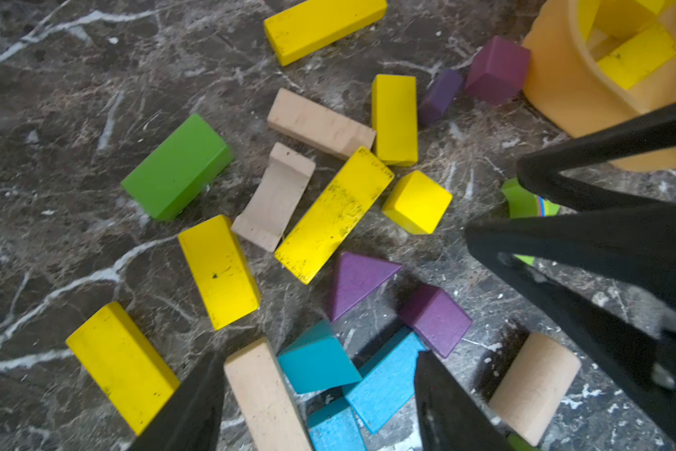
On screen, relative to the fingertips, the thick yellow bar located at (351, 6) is higher.
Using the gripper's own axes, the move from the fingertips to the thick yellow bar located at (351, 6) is 25 millimetres right, 97 millimetres up and 204 millimetres forward.
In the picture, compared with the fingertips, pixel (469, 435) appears lower.
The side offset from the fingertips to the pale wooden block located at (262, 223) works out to 36 millimetres left.
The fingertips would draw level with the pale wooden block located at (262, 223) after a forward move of 106 millimetres.
